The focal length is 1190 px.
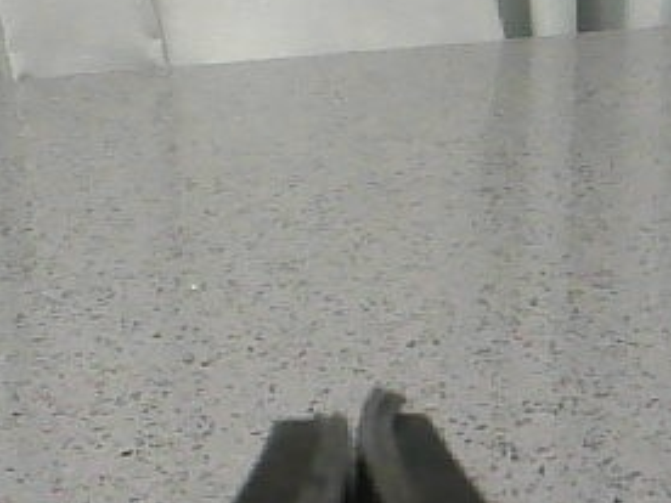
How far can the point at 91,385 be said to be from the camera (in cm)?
33.8

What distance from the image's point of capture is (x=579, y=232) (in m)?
0.412

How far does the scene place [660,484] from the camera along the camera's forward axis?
27.3cm

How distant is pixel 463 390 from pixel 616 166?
0.607 feet

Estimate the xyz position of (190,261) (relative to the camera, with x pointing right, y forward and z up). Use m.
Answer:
(-0.050, 0.416, -0.003)

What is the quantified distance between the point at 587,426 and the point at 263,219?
0.602ft

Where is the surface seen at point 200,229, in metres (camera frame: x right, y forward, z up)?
(-0.050, 0.443, 0.008)

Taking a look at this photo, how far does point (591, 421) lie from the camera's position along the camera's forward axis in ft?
0.984

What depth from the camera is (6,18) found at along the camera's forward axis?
663 millimetres

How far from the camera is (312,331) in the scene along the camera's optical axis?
1.173 feet

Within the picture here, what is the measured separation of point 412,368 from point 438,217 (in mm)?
115

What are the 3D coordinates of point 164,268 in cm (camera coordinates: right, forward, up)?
(-5.9, 41.1, -0.6)

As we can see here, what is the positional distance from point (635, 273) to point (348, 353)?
3.99 inches

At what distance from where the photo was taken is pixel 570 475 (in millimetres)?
279

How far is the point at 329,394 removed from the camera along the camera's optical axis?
1.057ft

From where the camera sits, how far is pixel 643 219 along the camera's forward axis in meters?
0.419
